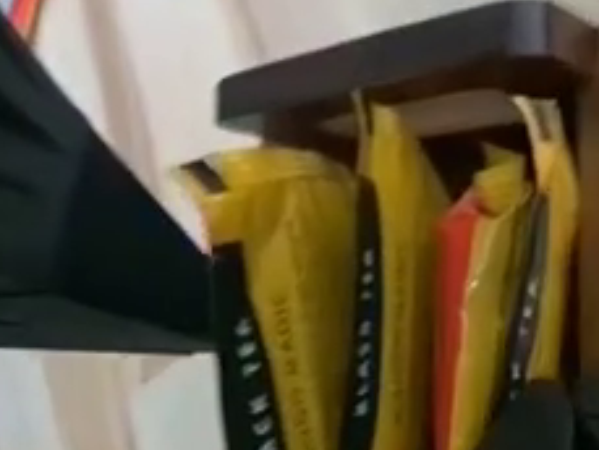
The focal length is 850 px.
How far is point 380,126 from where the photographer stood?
5.08 inches

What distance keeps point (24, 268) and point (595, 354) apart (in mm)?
74

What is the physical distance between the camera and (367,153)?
0.129m

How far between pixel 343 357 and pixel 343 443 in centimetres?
1.3

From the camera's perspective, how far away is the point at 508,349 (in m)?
0.110

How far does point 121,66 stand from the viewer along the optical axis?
0.345 metres

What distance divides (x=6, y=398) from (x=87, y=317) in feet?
0.926

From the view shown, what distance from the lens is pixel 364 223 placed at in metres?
0.127

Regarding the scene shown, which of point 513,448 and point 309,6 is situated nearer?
point 513,448

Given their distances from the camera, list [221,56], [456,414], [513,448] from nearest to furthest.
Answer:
[513,448]
[456,414]
[221,56]

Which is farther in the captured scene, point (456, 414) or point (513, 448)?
point (456, 414)

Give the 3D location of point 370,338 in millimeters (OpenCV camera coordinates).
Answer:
(10, 16, 121)

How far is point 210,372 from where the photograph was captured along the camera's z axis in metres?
0.280

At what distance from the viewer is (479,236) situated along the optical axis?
0.377 ft

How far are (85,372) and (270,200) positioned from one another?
0.234m

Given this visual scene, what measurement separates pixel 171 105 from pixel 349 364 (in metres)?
0.208

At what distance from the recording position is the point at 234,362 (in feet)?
0.402

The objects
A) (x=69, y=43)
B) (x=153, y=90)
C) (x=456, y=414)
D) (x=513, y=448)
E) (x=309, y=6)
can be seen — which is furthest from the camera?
(x=69, y=43)

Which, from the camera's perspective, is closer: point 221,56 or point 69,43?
point 221,56

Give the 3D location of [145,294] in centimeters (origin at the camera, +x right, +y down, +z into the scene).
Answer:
(-2.1, 1.0, 12.6)

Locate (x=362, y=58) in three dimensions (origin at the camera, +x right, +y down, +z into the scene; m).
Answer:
(0.010, -0.025, 0.129)

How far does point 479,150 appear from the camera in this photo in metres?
0.130

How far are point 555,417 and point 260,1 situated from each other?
0.724ft
